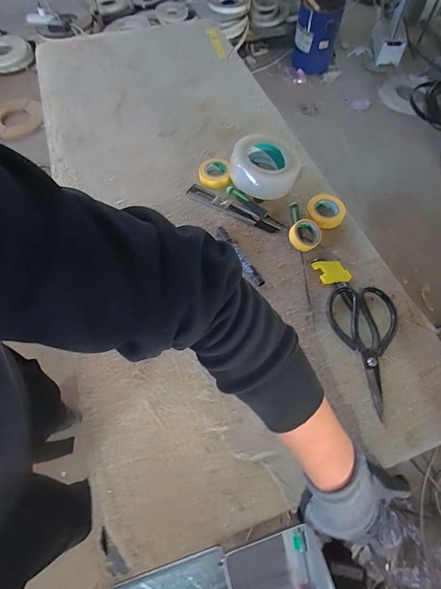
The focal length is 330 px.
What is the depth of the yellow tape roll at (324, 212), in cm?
59.0
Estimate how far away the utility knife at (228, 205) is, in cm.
60.1
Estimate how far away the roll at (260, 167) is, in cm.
61.2
